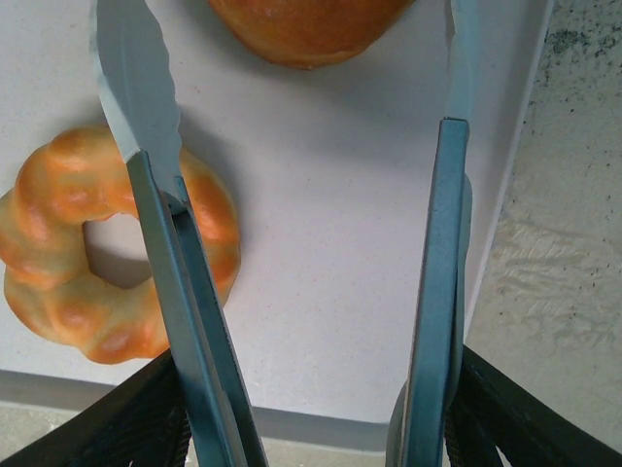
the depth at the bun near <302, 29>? 14.0 cm
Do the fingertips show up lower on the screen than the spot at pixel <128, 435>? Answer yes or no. No
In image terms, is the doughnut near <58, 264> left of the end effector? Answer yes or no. Yes
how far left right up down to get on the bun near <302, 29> Left by 0.6 cm and up by 7.4 cm
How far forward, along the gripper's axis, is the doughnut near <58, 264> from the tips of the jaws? 6.5 cm
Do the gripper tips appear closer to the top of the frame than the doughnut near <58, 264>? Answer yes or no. No
